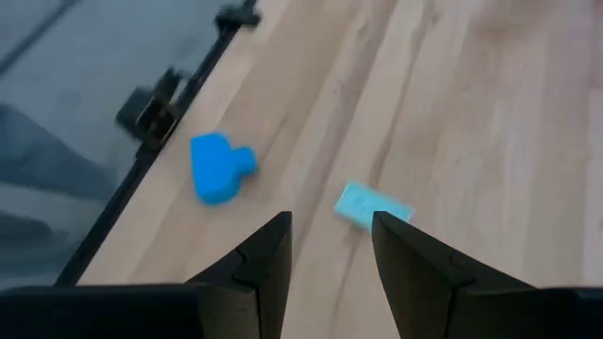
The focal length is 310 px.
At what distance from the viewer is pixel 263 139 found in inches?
13.06

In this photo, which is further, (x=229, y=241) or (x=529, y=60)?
(x=529, y=60)

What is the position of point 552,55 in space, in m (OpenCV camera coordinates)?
(0.294, -0.138, 0.355)

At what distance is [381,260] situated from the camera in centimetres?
9.6

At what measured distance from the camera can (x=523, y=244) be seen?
0.271 metres

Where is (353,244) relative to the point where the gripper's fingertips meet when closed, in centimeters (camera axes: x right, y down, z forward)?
(3.6, 4.8, 17.1)

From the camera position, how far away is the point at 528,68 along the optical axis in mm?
350

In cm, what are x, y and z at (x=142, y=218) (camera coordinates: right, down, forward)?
(-15.9, 4.7, 30.2)

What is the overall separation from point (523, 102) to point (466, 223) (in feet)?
0.530

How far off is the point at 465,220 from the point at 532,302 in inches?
10.75

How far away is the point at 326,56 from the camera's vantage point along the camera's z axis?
376 mm

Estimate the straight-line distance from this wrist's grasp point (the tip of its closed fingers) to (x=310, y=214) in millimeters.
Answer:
187

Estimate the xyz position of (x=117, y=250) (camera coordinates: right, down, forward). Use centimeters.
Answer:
(-17.8, 7.5, 29.1)

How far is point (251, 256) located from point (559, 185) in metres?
0.341

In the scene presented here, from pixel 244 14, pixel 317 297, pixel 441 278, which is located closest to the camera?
pixel 441 278

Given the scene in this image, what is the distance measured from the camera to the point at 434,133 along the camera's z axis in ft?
1.059

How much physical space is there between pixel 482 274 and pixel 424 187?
0.826ft

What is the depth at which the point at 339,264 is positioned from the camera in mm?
274

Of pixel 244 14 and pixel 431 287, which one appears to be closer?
pixel 431 287

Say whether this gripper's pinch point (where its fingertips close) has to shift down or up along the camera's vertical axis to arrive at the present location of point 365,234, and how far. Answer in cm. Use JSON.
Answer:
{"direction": "down", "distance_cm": 4.0}

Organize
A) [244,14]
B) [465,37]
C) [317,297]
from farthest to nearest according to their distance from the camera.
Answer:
[244,14]
[465,37]
[317,297]

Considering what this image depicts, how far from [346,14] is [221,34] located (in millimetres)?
167

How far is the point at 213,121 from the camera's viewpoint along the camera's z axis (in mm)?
345

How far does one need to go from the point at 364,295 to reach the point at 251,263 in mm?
223

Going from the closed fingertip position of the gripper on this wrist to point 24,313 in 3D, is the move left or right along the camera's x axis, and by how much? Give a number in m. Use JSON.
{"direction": "left", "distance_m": 0.043}

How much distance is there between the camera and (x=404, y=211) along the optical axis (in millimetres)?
278

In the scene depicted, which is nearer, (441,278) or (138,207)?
(441,278)
